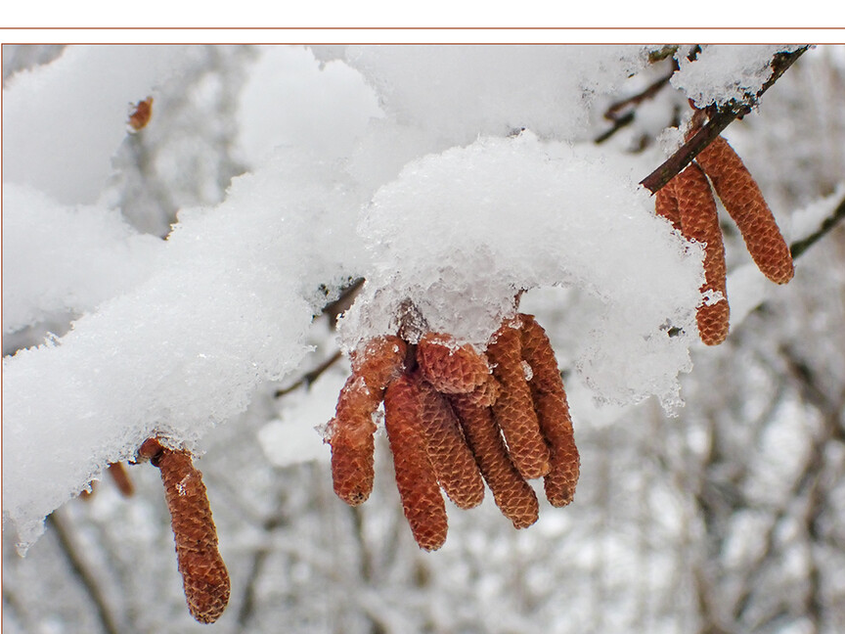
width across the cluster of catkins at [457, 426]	1.5 inches
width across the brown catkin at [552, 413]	0.2 inches
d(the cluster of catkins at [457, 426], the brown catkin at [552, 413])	0.6 inches
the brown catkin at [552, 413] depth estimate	6.2 inches
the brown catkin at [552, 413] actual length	1.2 inches
